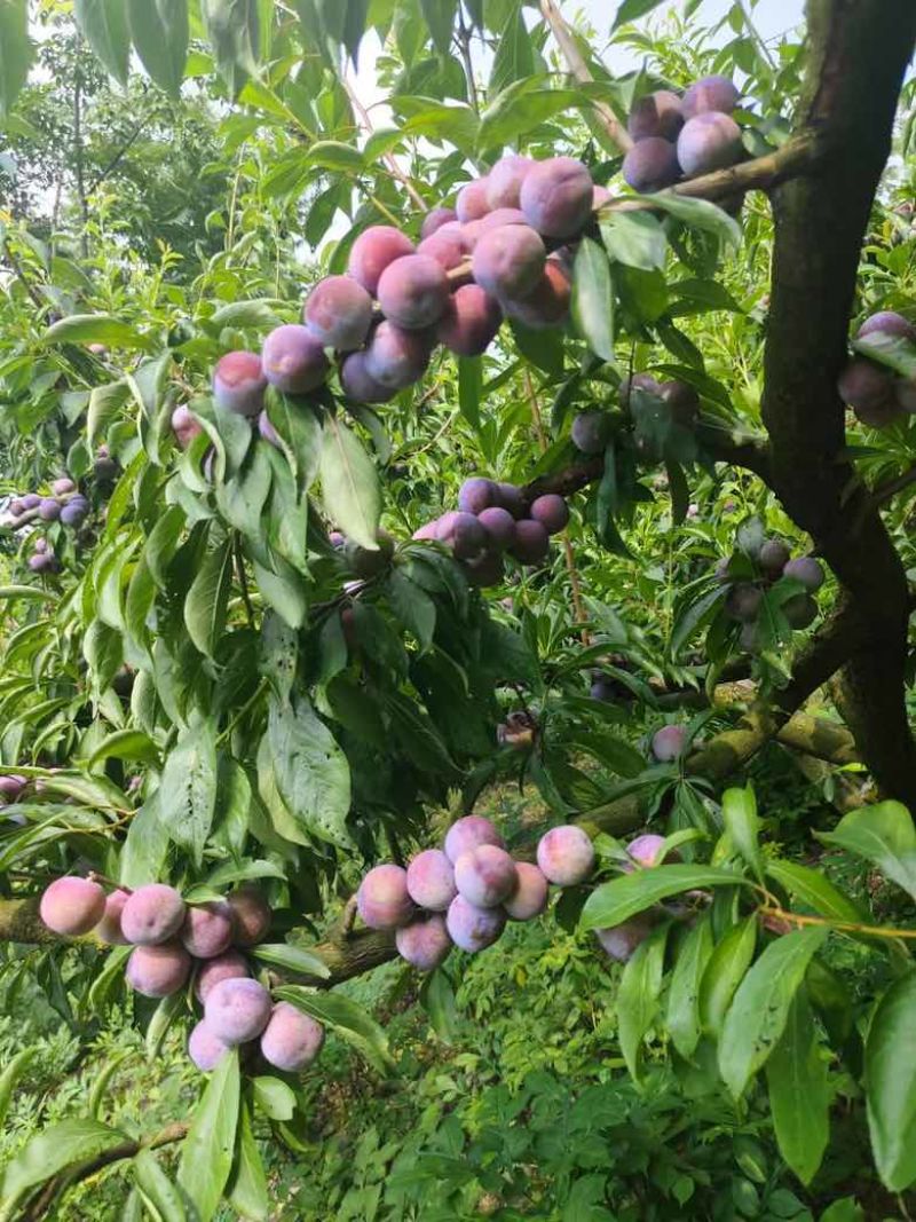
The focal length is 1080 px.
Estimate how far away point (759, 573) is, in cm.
107.1
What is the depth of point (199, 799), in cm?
75.0
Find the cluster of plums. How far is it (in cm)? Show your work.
Pixel: (198, 953)
Edges: (66, 875), (321, 1049)
Apparent size = sqrt((321 - 66)^2 + (1049 - 875)^2) = 309 px
Actual size: about 21.7 cm
Depth = focal length * actual size / apparent size = 1080 * 21.7 / 309 = 75.8 cm
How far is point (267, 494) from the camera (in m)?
0.651
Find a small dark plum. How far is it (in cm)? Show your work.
Pixel: (339, 313)
Edges: (331, 276), (347, 351)
Apparent size = sqrt((347 - 331)^2 + (351 - 276)^2) = 77 px
Actual size: about 4.4 cm
Depth = focal length * actual size / apparent size = 1080 * 4.4 / 77 = 61.7 cm
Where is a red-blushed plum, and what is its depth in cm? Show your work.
Pixel: (557, 197)
Edges: (553, 236), (561, 157)
Apparent size = sqrt((561 - 553)^2 + (236 - 157)^2) = 79 px
Actual size: about 4.4 cm
Depth = focal length * actual size / apparent size = 1080 * 4.4 / 79 = 60.2 cm
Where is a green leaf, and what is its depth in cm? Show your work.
Pixel: (799, 1093)
Edges: (799, 990), (804, 1183)
Apparent size = sqrt((804 - 799)^2 + (1183 - 990)^2) = 193 px
Actual size: about 10.0 cm
Depth = focal length * actual size / apparent size = 1080 * 10.0 / 193 = 56.0 cm
